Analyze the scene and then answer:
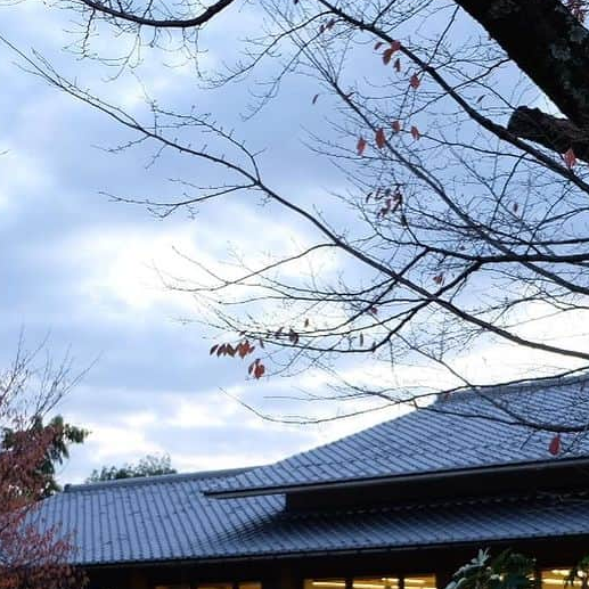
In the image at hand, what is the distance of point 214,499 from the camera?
28.7 metres

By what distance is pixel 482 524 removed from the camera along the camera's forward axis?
69.7 feet

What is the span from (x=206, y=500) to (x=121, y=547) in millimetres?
3504

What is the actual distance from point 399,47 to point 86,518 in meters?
21.3

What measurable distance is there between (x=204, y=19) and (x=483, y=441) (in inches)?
629

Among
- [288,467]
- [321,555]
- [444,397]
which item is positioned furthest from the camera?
[288,467]

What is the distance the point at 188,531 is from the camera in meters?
26.0

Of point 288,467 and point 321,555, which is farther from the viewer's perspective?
point 288,467

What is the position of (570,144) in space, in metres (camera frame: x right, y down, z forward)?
(1.66, -0.90, 9.05)

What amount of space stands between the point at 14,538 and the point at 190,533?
12.1 feet

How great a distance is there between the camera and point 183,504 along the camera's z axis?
29.3m

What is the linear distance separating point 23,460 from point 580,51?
16.3m

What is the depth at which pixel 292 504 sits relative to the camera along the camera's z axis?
25553 mm

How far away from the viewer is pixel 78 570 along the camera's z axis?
2496 centimetres

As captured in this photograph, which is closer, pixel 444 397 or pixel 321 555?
pixel 444 397

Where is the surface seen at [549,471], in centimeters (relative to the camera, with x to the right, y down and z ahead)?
(370, 256, 2144)

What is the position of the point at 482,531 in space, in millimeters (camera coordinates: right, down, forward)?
(2649, 3337, 20805)

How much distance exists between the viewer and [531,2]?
906 centimetres

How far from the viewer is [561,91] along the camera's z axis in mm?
9142

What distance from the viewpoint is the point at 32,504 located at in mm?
24277

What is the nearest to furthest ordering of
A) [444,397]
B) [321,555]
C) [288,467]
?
1. [444,397]
2. [321,555]
3. [288,467]

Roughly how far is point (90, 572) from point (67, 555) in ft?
5.52
